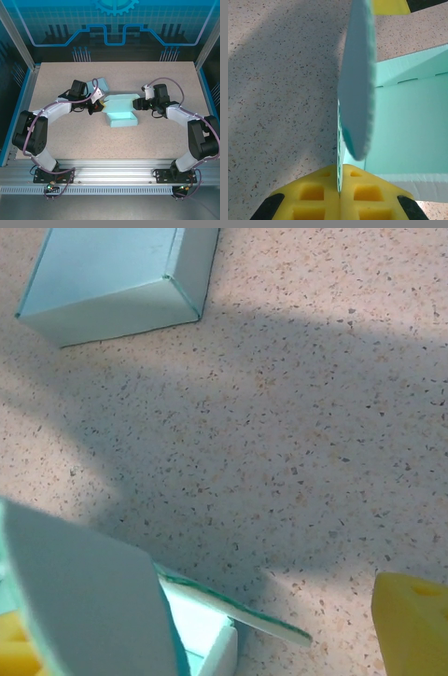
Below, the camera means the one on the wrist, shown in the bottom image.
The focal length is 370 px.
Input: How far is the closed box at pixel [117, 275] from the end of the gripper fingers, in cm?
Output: 24.9 centimetres
